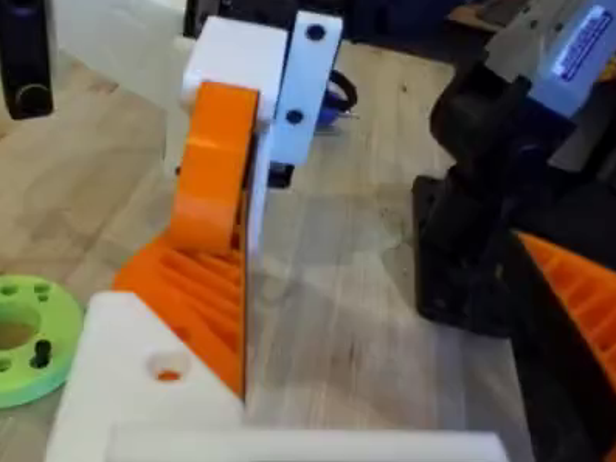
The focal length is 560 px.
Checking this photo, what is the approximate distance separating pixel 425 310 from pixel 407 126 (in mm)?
330

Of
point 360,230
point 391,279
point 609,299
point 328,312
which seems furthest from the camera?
point 360,230

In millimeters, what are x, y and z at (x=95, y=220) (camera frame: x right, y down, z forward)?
(-167, -8, 428)

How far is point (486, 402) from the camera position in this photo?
38.0cm

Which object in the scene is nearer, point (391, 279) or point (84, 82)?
point (391, 279)

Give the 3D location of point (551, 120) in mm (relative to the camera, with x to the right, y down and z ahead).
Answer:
(162, -75, 403)

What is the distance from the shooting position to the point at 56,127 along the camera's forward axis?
1.710ft

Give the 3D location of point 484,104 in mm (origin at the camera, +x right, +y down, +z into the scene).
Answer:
(124, -90, 419)

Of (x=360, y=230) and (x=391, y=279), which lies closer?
(x=391, y=279)

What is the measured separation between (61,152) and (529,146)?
0.383 metres

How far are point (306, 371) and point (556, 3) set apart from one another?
11.32 inches

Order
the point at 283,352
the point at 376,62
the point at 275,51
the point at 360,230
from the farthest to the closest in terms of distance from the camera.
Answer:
1. the point at 376,62
2. the point at 360,230
3. the point at 283,352
4. the point at 275,51

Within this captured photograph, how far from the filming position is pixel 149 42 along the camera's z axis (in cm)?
26.0

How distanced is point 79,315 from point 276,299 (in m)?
0.140

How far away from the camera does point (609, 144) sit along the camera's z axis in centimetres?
170.6

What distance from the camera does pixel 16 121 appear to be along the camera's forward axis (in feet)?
1.680

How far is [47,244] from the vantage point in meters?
0.395

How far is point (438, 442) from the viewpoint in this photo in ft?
0.279

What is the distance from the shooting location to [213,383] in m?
0.100

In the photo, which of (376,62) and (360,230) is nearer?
(360,230)

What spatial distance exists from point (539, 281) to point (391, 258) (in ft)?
1.062

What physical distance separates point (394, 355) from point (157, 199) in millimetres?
230

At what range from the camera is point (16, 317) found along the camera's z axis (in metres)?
0.325
